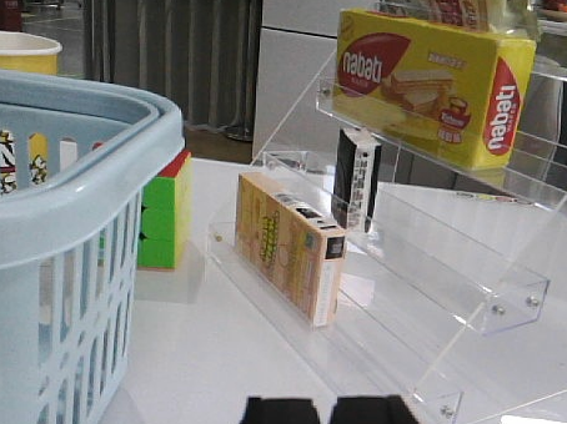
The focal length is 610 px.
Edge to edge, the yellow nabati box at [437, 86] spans 9 cm.
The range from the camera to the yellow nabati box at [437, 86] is 46 cm.
